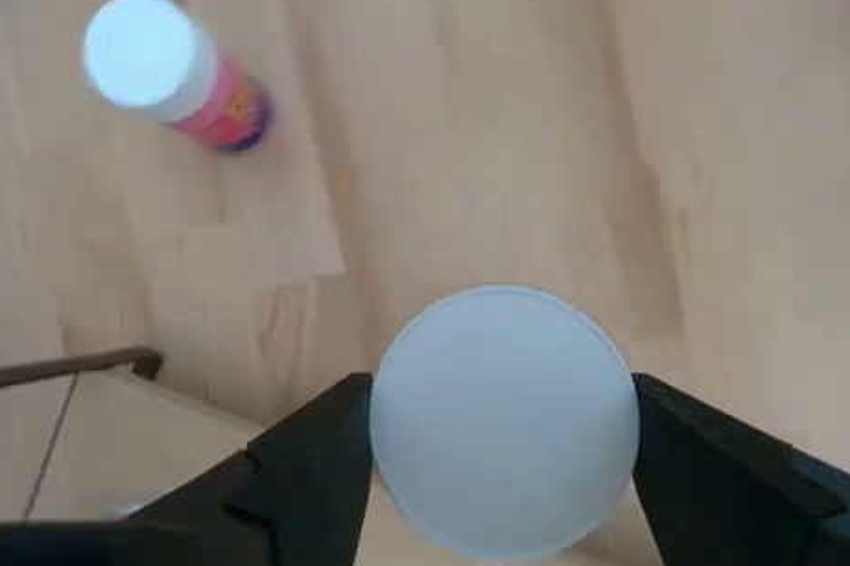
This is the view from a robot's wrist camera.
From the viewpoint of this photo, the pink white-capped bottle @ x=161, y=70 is 19.6 cm away.
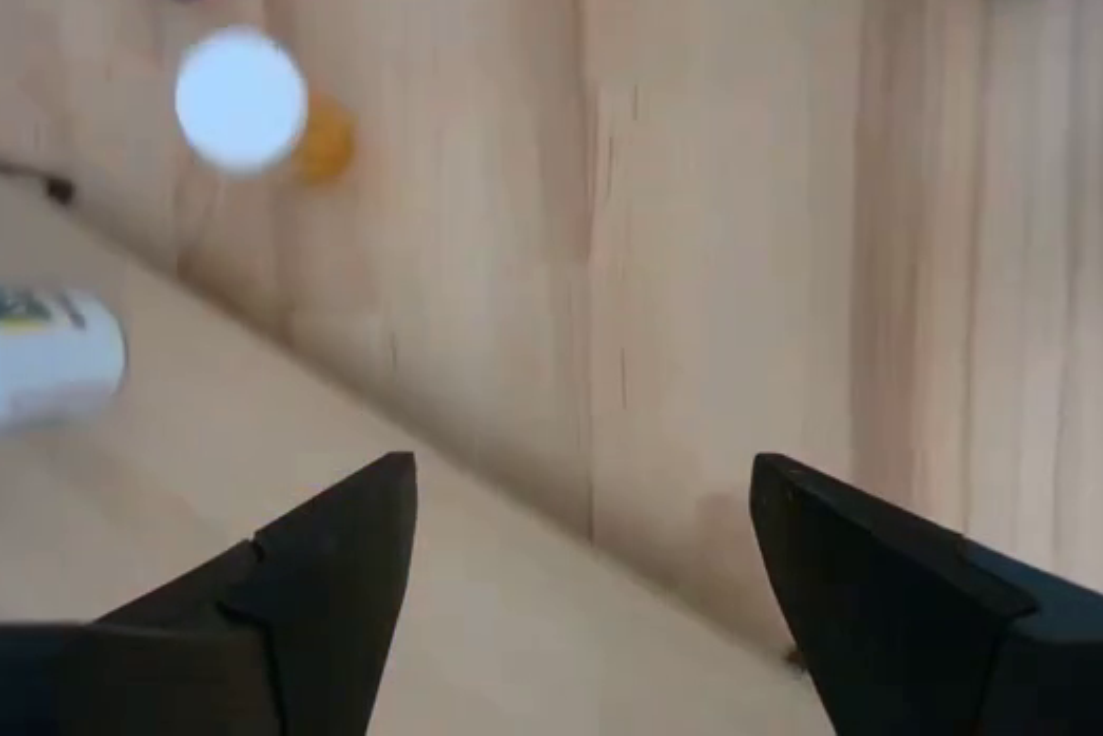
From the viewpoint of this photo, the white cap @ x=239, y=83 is 23.3 cm away.
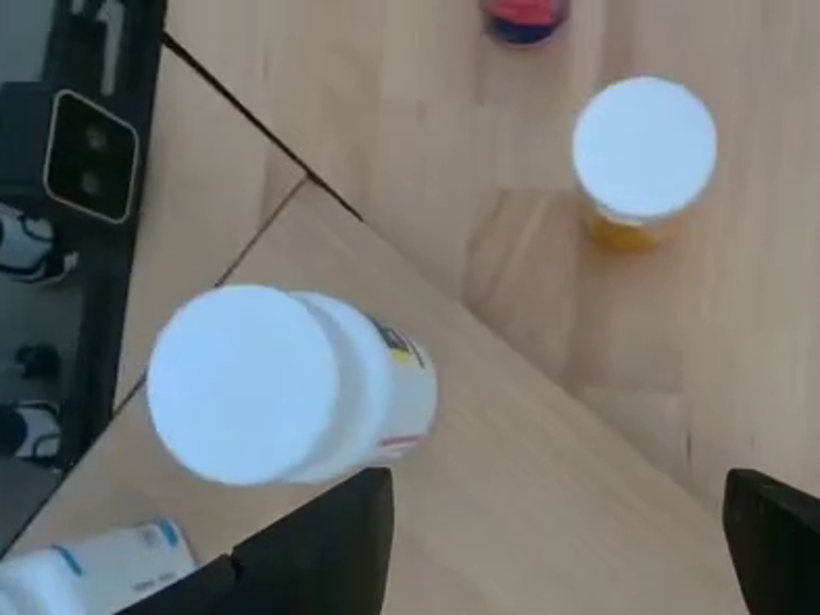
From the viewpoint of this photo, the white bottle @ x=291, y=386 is 14.2 cm away.
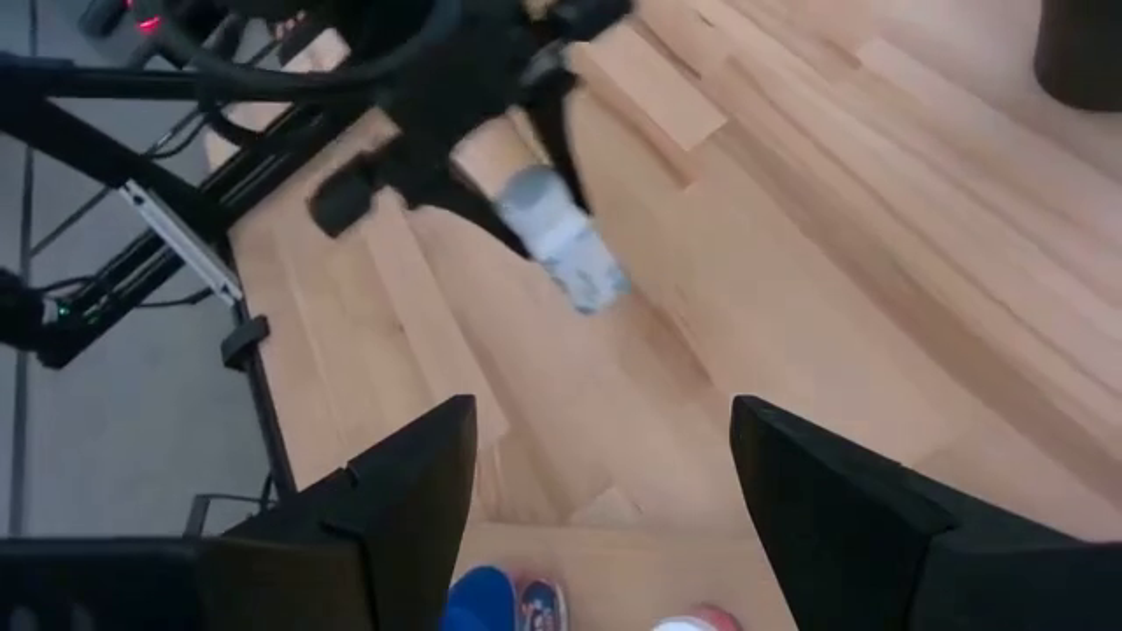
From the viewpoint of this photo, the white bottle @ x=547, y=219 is 29.5 cm away.
